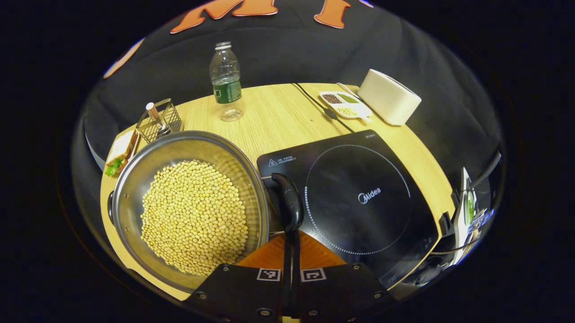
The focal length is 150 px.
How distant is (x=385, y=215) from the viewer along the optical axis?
0.450ft

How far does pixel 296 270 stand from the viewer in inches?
2.54

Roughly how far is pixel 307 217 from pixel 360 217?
0.062 m

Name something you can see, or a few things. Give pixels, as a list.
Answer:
- pot handle (287,203)

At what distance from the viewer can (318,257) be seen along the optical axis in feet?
0.258

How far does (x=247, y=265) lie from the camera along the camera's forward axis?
69 mm

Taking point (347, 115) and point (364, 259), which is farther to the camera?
point (347, 115)

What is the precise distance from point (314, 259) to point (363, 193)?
11.2 centimetres

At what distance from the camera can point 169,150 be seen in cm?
16.8

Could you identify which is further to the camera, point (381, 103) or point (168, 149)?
point (381, 103)

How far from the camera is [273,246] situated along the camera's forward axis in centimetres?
9.7

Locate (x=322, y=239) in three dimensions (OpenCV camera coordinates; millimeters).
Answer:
(36, 87, 123)

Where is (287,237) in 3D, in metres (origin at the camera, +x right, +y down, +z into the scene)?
(0.001, 0.074, 0.111)

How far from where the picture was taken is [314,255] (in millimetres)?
83

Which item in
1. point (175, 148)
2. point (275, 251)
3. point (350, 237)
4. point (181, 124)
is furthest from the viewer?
point (181, 124)

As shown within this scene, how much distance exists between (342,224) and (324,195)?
0.043 metres

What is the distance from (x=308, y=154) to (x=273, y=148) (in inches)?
2.75

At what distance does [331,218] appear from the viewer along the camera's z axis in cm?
13.6
